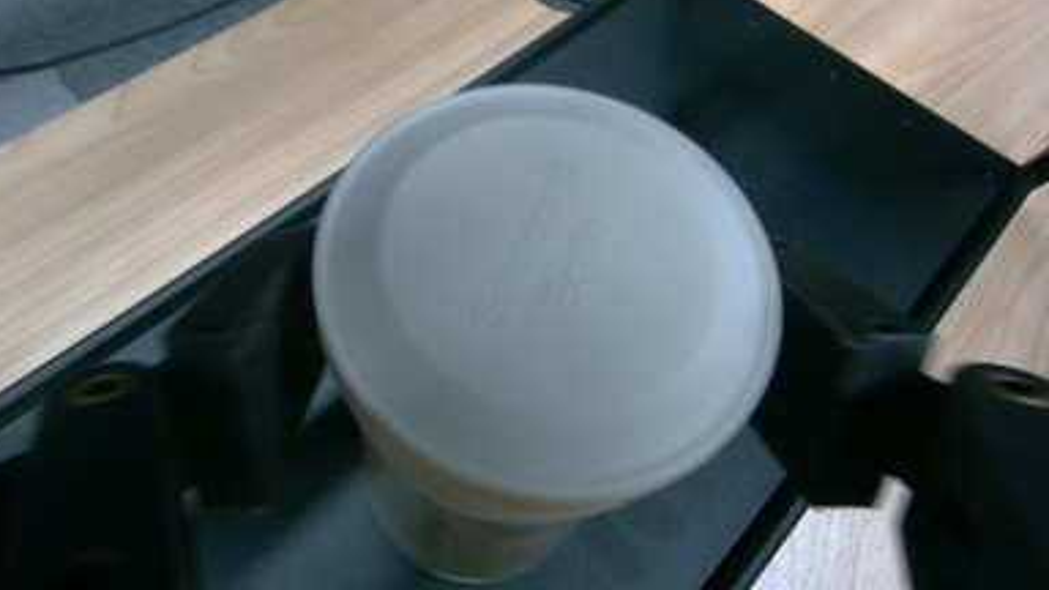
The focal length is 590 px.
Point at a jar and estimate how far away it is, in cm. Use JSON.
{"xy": [534, 331], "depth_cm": 7.5}
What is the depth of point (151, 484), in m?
0.056
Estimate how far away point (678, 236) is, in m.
0.083
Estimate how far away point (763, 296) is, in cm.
8.0
